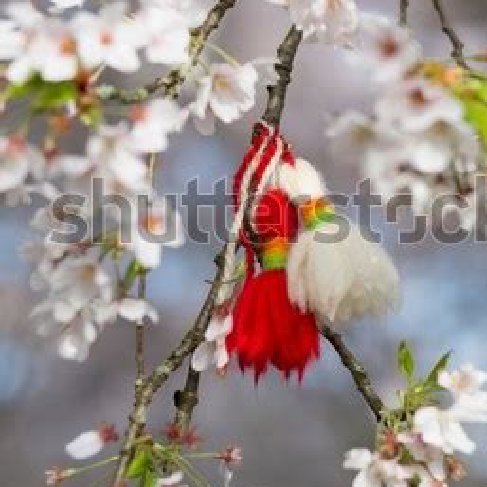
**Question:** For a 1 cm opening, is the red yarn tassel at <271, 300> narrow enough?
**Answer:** No.

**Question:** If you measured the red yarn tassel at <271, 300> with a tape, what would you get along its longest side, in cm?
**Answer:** 7.2 cm.

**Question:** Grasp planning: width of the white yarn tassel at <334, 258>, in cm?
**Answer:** 3.4 cm.

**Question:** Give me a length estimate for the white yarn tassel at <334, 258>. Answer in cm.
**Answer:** 6.4 cm.

